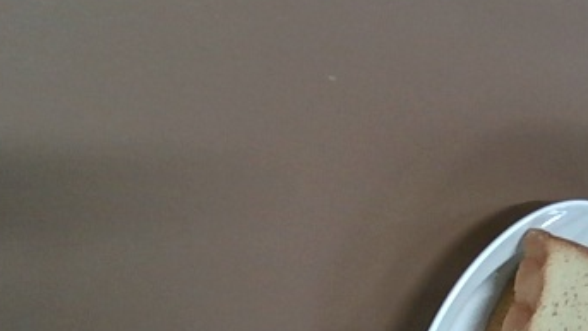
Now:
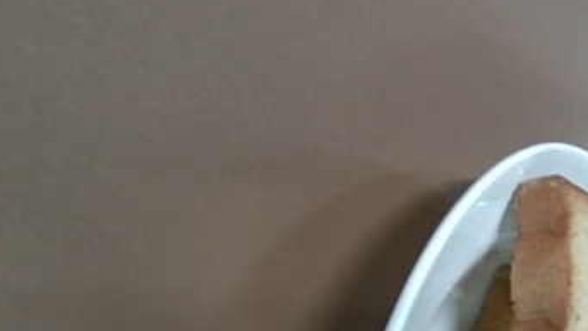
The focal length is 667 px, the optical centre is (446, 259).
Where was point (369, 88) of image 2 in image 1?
[453, 173]
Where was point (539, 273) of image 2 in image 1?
[527, 282]
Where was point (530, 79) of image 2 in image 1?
[572, 130]
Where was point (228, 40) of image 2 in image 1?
[382, 176]
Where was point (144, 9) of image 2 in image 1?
[347, 176]
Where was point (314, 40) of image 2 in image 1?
[424, 160]
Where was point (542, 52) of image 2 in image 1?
[585, 108]
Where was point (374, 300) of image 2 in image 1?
[447, 278]
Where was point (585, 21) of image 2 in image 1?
out of view
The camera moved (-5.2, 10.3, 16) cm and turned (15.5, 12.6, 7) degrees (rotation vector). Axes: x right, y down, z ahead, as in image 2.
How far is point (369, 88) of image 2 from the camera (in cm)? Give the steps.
In image 1: (453, 173)
Lens distortion: small
Without the rotation = (453, 173) rotated by (-15.5, -12.6, -7) degrees = (304, 364)
Disparity in y = 364 - 88 = 276 px
Pixels from centre = 364 - 259 = 105 px
Depth = (focal length · move down - pixels from centre · move ahead) / disparity = (667 · 10.3 - 105 · 16) / 276 = (6870.1 - 1680) / 276 = 5190.1 / 276 = 18.8 cm
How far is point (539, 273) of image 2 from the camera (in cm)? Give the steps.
In image 1: (527, 282)
Lens distortion: small
Without the rotation = (527, 282) rotated by (-15.5, -12.6, -7) degrees = (393, 467)
Disparity in y = 467 - 273 = 194 px
Pixels from centre = 467 - 259 = 208 px
Depth = (focal length · move down - pixels from centre · move ahead) / disparity = (667 · 10.3 - 208 · 16) / 194 = (6870.1 - 3328) / 194 = 3542.1 / 194 = 18.3 cm
